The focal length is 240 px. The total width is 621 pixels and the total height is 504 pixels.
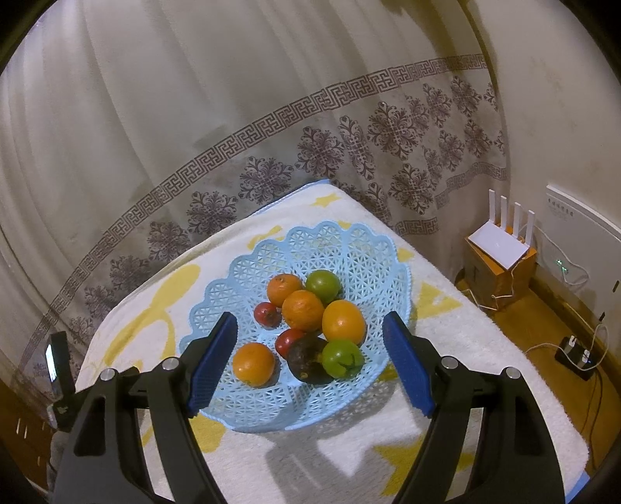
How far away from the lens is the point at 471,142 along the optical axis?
2.018 feet

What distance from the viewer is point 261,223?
0.435m

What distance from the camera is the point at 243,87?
421 mm

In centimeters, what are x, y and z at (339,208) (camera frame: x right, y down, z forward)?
(5.0, -7.2, 36.8)

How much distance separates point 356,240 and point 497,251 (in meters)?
0.750

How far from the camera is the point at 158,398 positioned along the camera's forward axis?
0.053 metres

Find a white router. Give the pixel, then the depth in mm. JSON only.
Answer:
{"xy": [501, 240], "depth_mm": 663}

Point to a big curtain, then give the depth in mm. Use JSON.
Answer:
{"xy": [194, 116], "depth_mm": 427}

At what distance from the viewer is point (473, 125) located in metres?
0.571

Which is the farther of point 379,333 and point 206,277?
point 206,277

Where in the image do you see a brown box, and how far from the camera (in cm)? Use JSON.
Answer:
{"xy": [489, 275], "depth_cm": 66.3}

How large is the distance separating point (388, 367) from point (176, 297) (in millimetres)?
397

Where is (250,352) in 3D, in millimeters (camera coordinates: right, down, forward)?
(-49, 84, 188)

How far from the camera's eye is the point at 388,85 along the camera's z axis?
395 mm

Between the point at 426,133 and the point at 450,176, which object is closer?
the point at 426,133

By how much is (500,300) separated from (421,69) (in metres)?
0.817

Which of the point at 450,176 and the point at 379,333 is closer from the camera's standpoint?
the point at 379,333

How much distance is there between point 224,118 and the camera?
45.0 centimetres

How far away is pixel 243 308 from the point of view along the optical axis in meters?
0.261

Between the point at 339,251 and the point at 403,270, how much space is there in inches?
3.83

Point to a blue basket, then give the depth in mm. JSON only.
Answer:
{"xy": [349, 252], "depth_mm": 241}
